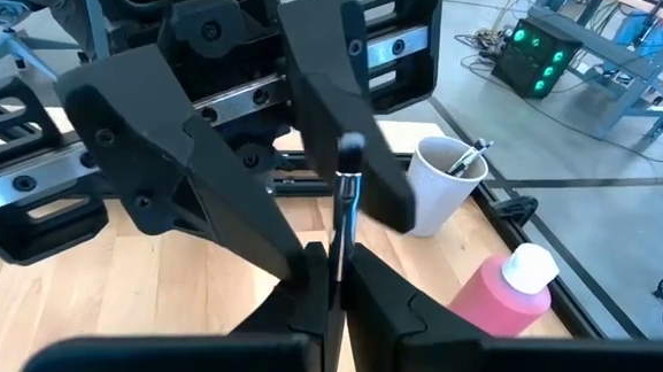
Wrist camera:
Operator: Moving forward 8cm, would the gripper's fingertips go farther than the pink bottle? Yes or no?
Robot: no
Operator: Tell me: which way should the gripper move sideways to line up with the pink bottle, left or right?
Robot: right
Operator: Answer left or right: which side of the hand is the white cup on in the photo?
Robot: right
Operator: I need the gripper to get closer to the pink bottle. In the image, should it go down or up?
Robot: down
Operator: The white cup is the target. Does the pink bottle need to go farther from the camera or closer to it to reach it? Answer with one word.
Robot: farther
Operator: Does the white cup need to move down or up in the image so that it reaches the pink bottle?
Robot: down
